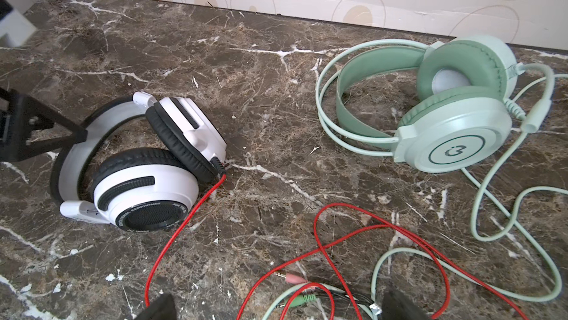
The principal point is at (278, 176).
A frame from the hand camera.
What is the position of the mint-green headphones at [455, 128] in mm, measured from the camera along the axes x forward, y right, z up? [212, 170, 45]
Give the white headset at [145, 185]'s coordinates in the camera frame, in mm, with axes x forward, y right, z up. [217, -134, -7]
